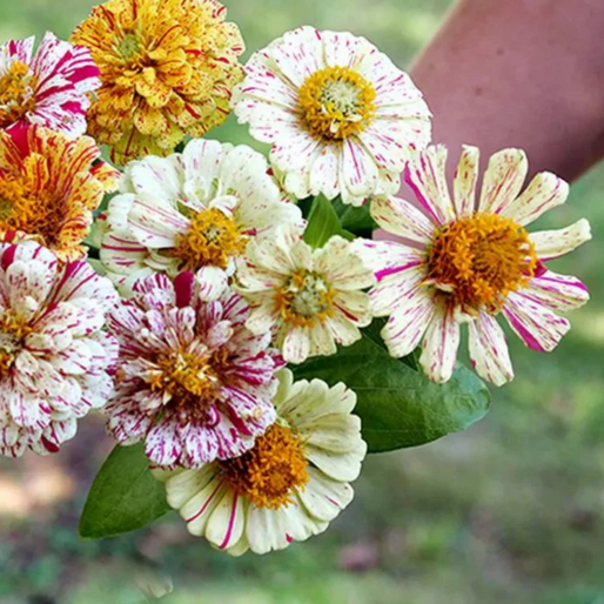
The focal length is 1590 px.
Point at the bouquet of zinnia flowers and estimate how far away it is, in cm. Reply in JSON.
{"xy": [223, 267], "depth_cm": 50.6}
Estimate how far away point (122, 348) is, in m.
0.503
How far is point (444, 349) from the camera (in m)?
0.506
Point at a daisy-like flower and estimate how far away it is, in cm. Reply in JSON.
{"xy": [471, 263], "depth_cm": 50.3}
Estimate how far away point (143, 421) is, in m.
0.505
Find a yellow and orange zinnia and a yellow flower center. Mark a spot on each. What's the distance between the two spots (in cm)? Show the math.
Yellow and orange zinnia: at (160, 67), depth ≈ 53.3 cm
Yellow flower center: at (481, 260), depth ≈ 50.1 cm
Gap in the image plane ≈ 12.1 cm
Depth gap = 53.3 − 50.1 = 3.2 cm
Total distance = √(gap in the image plane² + depth gap²) = √(12.1² + 3.2²) = 12.5 cm
